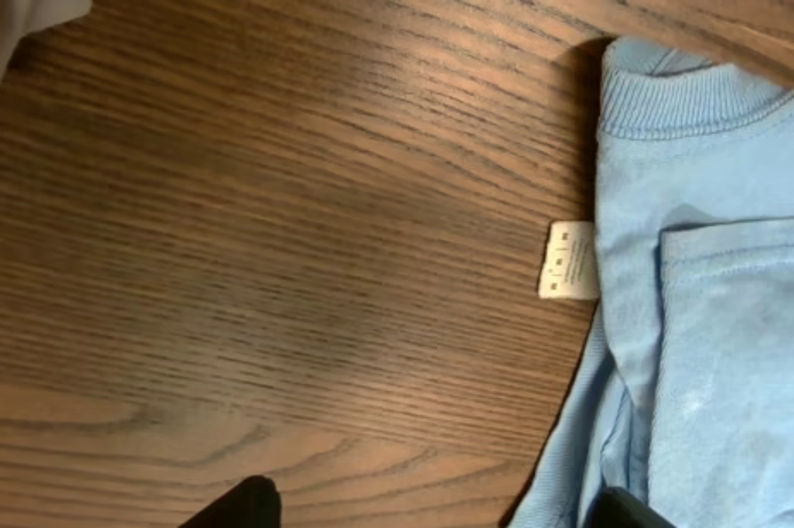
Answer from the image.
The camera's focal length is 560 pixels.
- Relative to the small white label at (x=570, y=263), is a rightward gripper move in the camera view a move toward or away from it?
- toward
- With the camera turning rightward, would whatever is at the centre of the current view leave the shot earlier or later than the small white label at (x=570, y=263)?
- earlier
